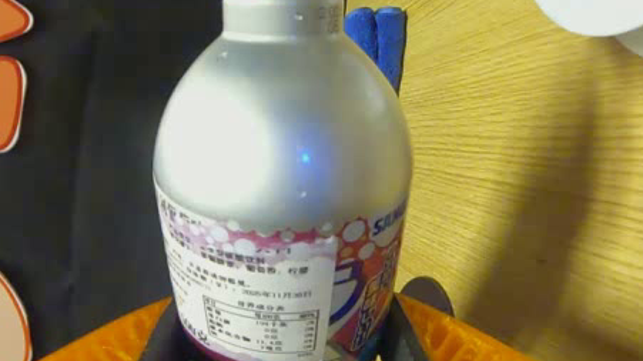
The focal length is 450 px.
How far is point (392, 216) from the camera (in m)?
0.093
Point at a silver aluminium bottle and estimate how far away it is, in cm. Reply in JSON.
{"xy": [283, 151], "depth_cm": 8.3}
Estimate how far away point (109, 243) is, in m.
0.457
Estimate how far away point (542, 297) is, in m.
0.156
